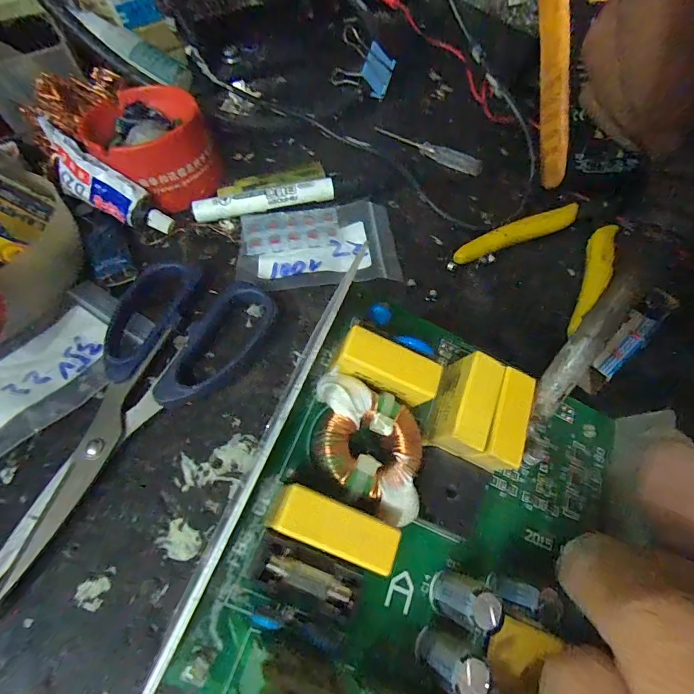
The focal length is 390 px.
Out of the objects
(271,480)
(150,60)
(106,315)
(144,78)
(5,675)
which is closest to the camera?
(271,480)

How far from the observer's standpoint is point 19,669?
147mm

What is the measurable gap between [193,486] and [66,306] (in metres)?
0.141

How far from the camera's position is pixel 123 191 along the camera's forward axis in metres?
0.251

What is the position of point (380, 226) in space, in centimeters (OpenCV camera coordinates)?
(2.2, -8.0, 25.9)

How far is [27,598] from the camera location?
0.512ft

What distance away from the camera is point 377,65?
342 mm

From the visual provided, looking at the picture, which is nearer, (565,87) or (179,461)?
(179,461)

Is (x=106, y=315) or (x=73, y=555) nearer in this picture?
(x=73, y=555)

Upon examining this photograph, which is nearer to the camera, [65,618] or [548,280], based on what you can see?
[65,618]

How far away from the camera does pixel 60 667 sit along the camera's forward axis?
0.483ft

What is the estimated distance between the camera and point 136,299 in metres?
0.234

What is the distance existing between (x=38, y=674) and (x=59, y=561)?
37 mm

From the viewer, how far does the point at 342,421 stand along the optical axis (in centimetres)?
9.5

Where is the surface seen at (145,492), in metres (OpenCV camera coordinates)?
(-0.090, 0.066, 0.177)

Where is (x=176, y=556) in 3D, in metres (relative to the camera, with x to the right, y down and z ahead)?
(-0.071, 0.087, 0.163)

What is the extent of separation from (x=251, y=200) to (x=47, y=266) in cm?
12.7

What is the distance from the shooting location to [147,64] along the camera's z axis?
32.4 cm

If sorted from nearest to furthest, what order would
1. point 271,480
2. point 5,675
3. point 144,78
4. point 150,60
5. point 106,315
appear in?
point 271,480 < point 5,675 < point 106,315 < point 144,78 < point 150,60

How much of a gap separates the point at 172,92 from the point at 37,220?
129 millimetres

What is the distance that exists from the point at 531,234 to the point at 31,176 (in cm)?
32.3

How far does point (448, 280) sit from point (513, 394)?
146 mm

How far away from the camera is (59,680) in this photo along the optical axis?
5.71 inches
